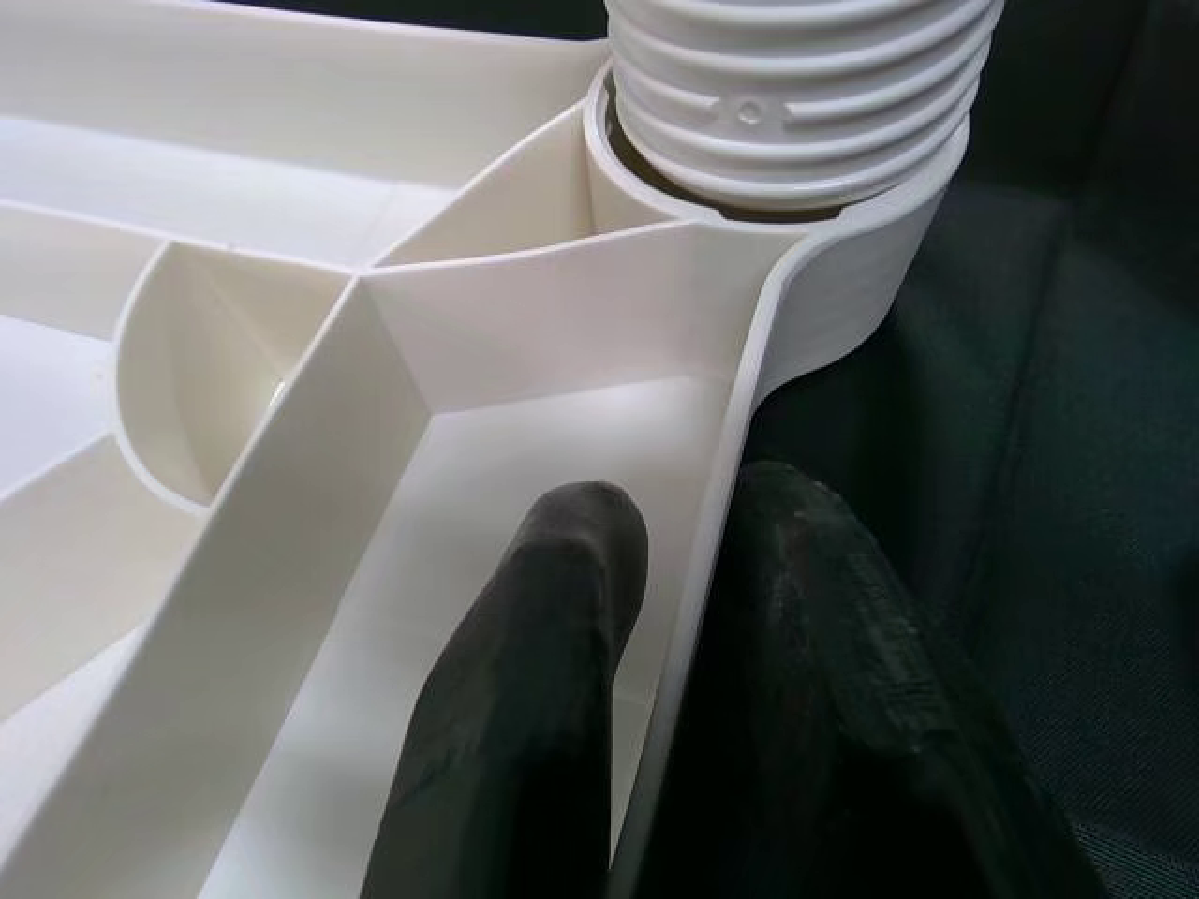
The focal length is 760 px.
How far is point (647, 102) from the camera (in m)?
0.10
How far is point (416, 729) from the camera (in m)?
0.06
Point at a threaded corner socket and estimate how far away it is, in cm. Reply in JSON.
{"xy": [787, 113], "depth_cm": 9.2}
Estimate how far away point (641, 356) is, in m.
0.14
